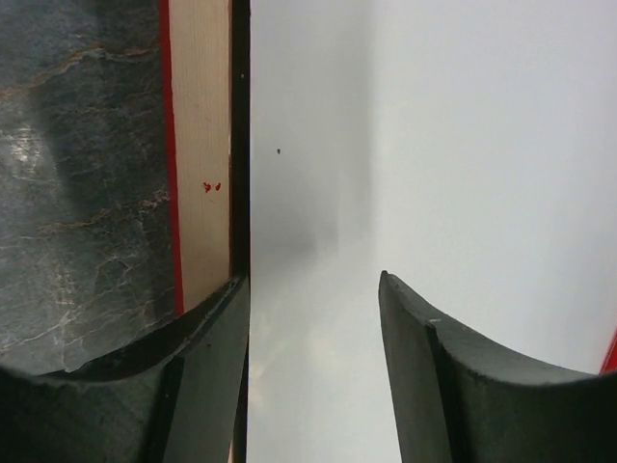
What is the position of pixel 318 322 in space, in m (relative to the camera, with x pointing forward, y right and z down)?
(0.187, 0.005, 0.041)

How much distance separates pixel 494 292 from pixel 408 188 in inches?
3.86

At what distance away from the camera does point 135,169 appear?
13.5 cm

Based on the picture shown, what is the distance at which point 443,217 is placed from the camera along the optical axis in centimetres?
19.7

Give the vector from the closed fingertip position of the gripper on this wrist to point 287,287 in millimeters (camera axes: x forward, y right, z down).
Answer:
(24, -11, 4)

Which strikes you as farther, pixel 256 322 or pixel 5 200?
pixel 256 322

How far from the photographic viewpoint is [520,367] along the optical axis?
0.07 meters

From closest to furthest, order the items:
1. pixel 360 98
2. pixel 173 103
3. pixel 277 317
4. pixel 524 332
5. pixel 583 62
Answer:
pixel 173 103
pixel 360 98
pixel 277 317
pixel 583 62
pixel 524 332

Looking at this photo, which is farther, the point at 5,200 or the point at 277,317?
the point at 277,317

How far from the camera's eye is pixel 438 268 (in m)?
0.21

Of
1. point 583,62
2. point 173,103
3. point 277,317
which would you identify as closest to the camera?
point 173,103

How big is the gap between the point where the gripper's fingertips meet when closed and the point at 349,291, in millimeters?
44

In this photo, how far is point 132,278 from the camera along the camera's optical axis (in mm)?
148

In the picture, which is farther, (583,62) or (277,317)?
(583,62)

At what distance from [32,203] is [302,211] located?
0.289 feet

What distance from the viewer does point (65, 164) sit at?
0.13 meters

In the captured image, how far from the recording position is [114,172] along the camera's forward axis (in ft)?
0.44

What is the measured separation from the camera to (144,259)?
0.483 ft

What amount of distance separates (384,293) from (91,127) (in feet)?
0.34

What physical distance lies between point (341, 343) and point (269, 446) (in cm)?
6.2

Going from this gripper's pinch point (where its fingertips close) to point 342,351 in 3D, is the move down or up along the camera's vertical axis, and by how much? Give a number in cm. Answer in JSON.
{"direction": "down", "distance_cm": 3.9}

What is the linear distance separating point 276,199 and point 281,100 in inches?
1.39

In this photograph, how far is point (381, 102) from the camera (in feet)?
0.52

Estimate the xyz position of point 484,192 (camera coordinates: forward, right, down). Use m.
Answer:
(0.202, 0.086, -0.019)

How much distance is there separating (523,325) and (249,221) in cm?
19.9

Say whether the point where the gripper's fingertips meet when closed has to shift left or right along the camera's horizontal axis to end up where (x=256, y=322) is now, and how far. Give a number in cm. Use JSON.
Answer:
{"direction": "left", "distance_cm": 2.4}

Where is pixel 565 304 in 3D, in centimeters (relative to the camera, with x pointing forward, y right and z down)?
(27.0, 17.0, 4.8)
